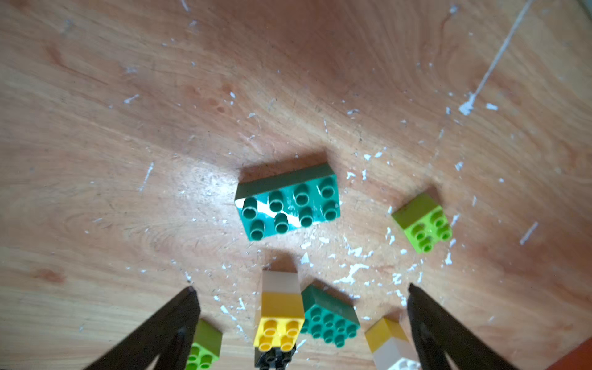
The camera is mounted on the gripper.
With depth held fixed, what translation aligns the gripper with the long green brick located at (286, 205) in centimeters? 0.8 cm left; 1.5 cm up
How far from the camera would you say the long green brick located at (286, 205) is in centimeters? approximately 13.2 cm
